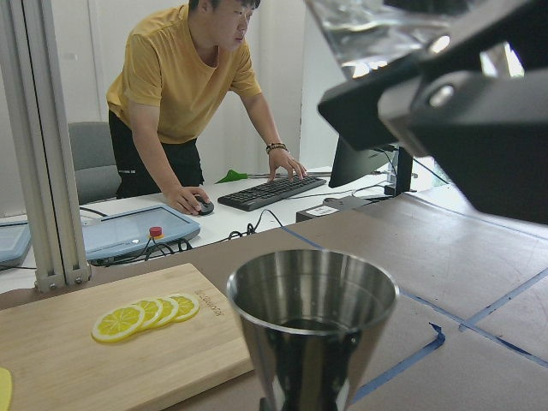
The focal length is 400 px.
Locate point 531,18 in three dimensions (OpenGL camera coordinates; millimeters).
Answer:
(56, 41, -86)

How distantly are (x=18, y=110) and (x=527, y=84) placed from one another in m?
0.54

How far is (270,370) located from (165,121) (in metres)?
1.49

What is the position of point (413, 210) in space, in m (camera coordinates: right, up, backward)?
(0.327, -0.006, -0.935)

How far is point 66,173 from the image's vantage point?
1.714 feet

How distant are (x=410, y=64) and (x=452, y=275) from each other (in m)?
0.60

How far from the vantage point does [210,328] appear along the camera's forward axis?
460 mm

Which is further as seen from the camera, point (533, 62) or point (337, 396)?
point (337, 396)

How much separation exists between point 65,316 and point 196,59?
113.5 cm

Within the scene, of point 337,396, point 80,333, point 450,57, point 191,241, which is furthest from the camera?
point 191,241

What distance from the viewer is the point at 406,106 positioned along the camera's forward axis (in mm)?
95

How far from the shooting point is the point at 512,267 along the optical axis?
66.4cm

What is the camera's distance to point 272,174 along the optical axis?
4.903 ft

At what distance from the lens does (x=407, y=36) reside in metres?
0.11

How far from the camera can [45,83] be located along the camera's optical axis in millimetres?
484

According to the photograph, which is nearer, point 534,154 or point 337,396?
point 534,154

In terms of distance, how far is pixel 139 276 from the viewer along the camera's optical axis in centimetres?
57.2

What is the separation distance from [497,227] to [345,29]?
2.704 feet

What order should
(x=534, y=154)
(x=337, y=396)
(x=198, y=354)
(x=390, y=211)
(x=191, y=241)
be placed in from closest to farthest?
(x=534, y=154) < (x=337, y=396) < (x=198, y=354) < (x=390, y=211) < (x=191, y=241)

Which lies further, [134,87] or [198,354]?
[134,87]

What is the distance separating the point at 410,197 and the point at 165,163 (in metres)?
0.76

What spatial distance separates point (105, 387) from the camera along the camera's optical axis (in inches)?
14.60

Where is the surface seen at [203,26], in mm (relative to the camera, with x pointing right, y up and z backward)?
(-239, 608, -1338)
